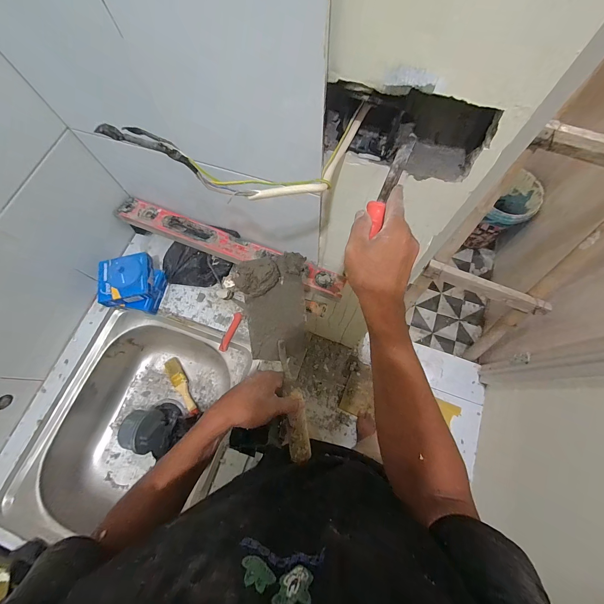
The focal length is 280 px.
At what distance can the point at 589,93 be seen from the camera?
114.7cm

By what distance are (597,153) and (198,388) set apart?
3.770 ft

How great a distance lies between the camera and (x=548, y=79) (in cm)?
24.6

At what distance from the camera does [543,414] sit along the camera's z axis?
103.1 cm

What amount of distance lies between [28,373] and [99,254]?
0.30m

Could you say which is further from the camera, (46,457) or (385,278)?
(46,457)

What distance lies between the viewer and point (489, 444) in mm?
1247

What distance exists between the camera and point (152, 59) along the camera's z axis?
1.231 feet

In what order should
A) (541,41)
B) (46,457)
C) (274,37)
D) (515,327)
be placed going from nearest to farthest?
(541,41) < (274,37) < (46,457) < (515,327)

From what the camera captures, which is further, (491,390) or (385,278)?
(491,390)

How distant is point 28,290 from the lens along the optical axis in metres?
0.57

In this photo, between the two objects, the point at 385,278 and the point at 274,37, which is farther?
the point at 274,37

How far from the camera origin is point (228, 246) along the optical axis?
0.68 metres

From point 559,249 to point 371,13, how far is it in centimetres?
136.2

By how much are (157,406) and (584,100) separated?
195.6 cm

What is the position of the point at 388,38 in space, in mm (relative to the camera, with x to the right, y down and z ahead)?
(79, -242, 259)

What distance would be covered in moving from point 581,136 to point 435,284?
103.3 cm

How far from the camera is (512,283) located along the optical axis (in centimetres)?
145.9

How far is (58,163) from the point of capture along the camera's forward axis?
0.55m

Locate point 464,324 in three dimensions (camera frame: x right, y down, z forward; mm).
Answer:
(916, 126, 1589)

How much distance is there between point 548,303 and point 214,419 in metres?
1.24

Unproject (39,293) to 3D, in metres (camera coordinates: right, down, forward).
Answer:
(-0.556, -0.018, 0.595)

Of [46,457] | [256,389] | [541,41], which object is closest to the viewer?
[541,41]
